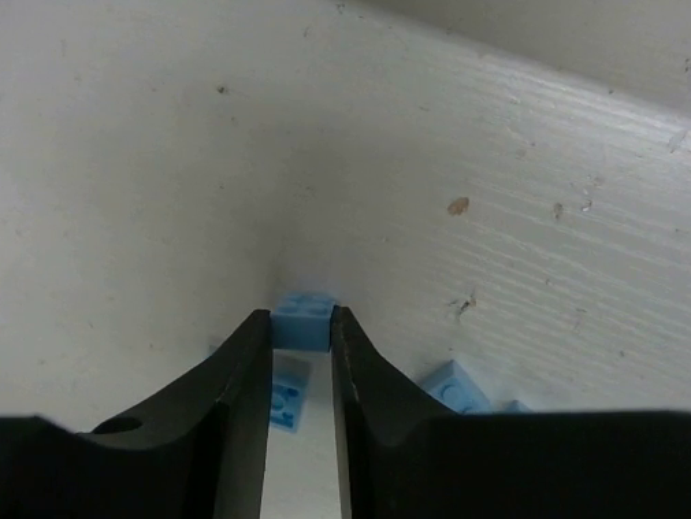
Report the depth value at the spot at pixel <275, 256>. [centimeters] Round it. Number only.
15

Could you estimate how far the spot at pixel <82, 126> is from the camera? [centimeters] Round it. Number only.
15

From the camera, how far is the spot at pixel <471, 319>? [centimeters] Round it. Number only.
15

